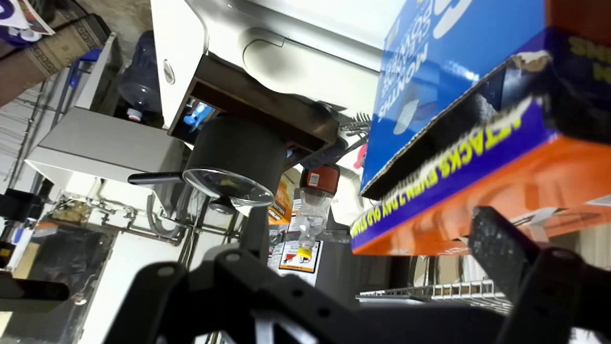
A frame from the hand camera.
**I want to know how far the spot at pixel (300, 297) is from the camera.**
About 3.5 inches.

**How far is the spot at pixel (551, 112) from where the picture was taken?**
It's 6.7 inches away.

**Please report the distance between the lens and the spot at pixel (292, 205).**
Its depth is about 45.1 inches.

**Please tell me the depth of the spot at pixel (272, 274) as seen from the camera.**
I'd estimate 4.0 inches.

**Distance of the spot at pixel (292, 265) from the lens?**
I'd estimate 51.7 inches.

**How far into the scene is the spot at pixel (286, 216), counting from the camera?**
The spot at pixel (286, 216) sits about 43.6 inches away.

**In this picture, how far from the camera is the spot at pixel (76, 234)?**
Maybe 80.8 inches.

